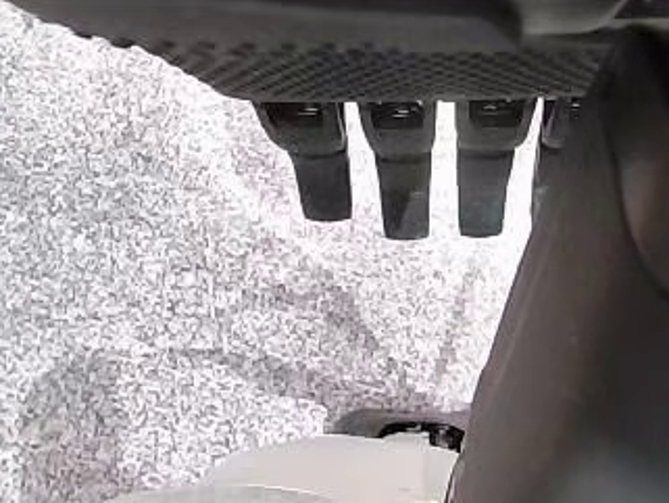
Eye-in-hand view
Operator: Need depth of the surface at <363, 385> from the camera. Give it in mm.
Robot: 474
Operator: Check whether the distance from the camera to the surface at <92, 332> is below 260 mm.
Robot: No
Operator: Can you tell how far the surface at <159, 147> is from the camera, in mm?
Robot: 533
Operator: I'm wondering how far the surface at <363, 385> is from the surface at <69, 278>. Give it in mm.
Robot: 232
Operator: Find the distance between the surface at <190, 107> and the camera. Give it in mm.
Robot: 541
